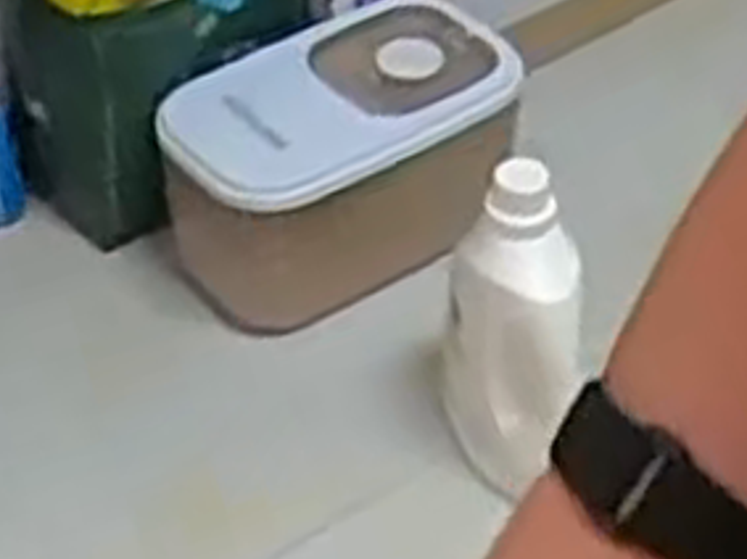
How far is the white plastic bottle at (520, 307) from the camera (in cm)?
155.0
